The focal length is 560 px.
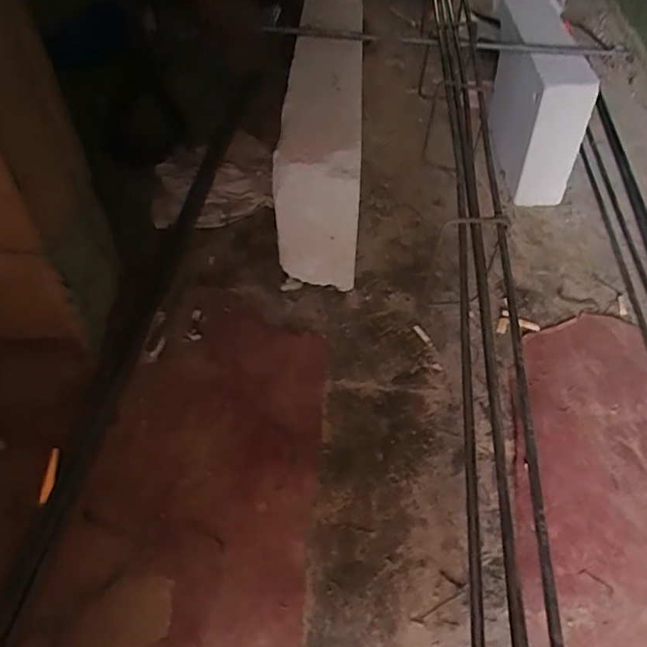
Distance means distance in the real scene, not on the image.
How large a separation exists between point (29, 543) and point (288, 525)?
0.844ft

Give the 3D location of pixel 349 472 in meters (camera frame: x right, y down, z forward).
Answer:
(0.028, 0.162, 0.607)

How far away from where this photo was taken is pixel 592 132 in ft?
3.634

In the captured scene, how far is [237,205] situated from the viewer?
91.8 centimetres

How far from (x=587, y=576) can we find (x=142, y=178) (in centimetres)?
81.7

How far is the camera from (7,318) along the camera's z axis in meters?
0.631

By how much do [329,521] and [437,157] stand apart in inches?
21.76

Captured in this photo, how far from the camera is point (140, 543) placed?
561 millimetres

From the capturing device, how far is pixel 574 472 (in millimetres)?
607

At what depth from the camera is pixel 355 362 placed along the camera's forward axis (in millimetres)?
708

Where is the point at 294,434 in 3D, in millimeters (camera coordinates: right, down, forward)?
(-33, 126, 632)

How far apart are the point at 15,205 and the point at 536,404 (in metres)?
0.598

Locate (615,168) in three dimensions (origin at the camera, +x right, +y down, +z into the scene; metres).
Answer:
(0.528, -0.280, 1.009)

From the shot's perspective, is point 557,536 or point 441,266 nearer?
point 557,536

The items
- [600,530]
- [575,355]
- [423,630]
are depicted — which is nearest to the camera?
[423,630]

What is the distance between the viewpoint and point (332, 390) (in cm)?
68.0

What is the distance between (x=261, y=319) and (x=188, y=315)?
3.91 inches

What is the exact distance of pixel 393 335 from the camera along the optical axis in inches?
29.24

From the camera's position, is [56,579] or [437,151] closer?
[56,579]

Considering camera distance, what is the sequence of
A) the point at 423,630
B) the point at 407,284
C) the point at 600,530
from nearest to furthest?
1. the point at 423,630
2. the point at 600,530
3. the point at 407,284

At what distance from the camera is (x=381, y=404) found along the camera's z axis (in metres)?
0.667

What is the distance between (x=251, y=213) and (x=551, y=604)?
2.371 feet

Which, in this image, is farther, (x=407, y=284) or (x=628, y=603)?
(x=407, y=284)
